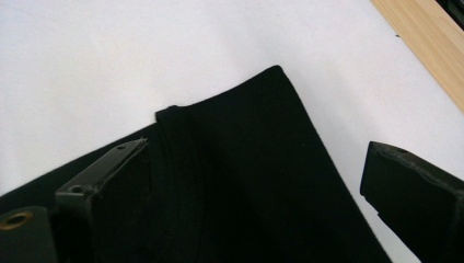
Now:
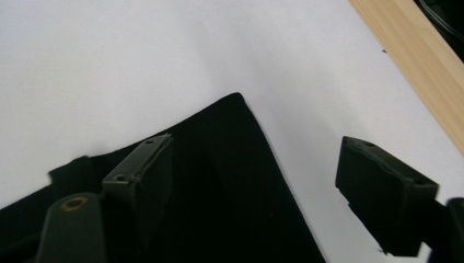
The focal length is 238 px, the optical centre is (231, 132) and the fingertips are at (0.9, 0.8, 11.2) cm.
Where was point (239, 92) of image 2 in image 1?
[278, 65]
